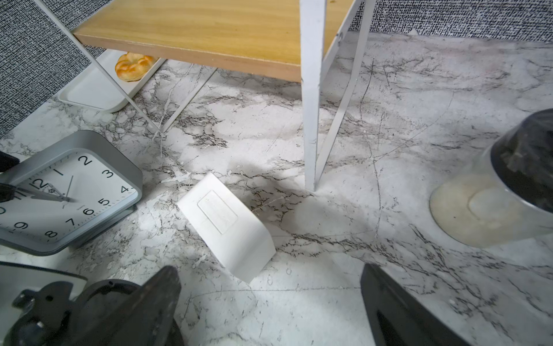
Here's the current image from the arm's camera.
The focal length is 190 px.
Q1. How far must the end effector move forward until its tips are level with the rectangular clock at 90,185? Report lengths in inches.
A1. 5.1

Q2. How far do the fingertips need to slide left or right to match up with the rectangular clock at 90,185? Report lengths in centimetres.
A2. 21.2 left

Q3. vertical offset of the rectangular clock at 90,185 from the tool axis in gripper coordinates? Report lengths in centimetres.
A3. 3.1 down

